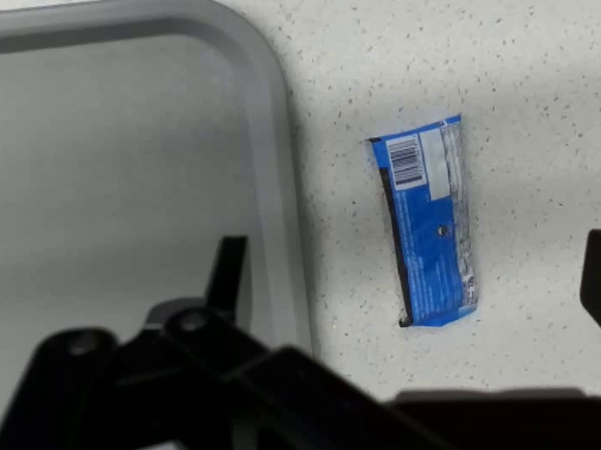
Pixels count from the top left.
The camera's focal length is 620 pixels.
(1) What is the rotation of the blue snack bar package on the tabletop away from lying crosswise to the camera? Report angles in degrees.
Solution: 79
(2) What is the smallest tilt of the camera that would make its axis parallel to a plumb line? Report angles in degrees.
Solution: 24
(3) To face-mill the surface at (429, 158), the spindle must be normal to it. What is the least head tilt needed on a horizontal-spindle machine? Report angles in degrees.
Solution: 81
